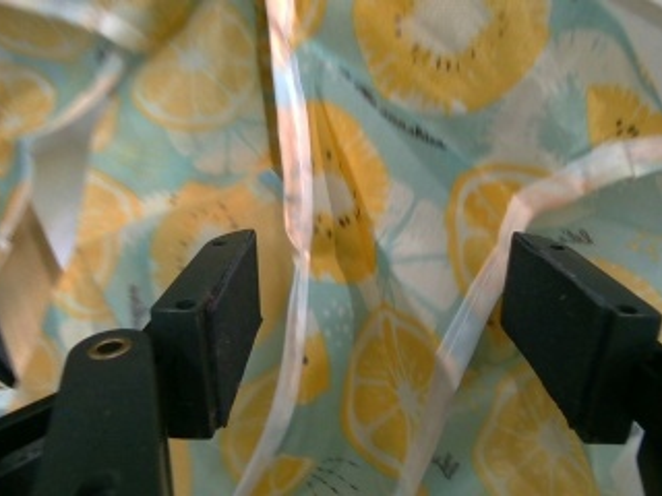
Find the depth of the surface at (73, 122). 21.0 cm
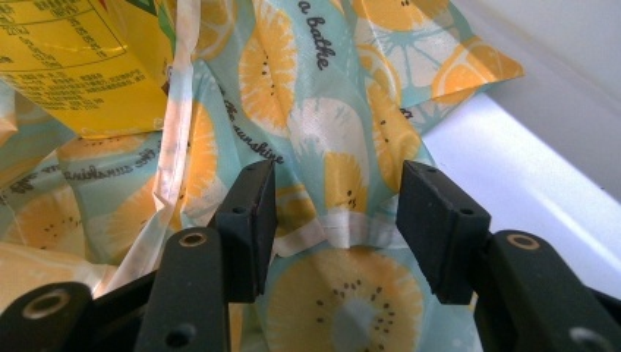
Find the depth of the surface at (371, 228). 8.7 cm
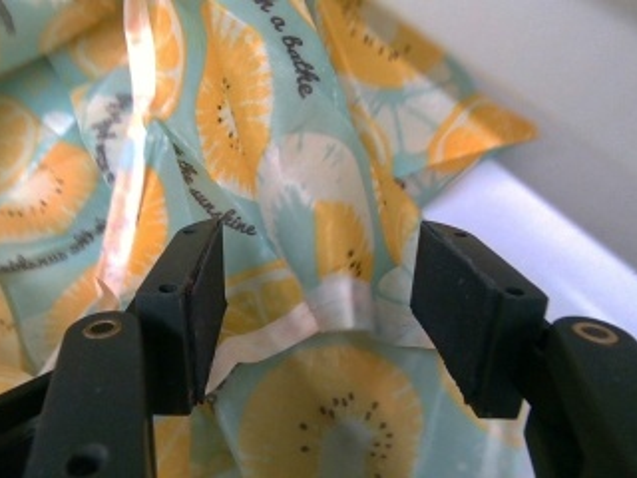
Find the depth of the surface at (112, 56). 14.7 cm
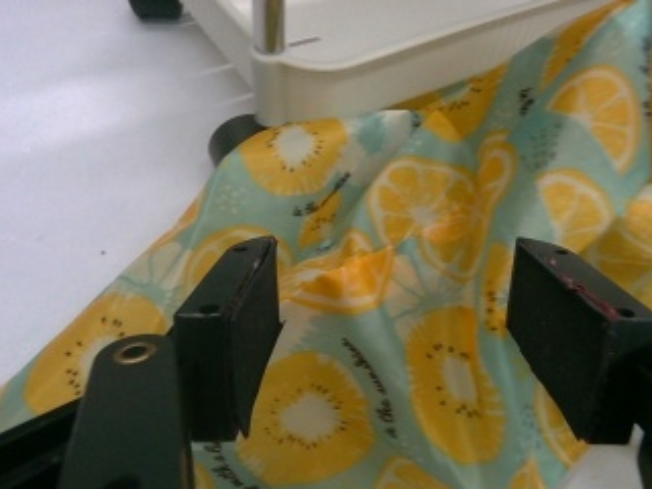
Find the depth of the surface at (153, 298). 15.8 cm
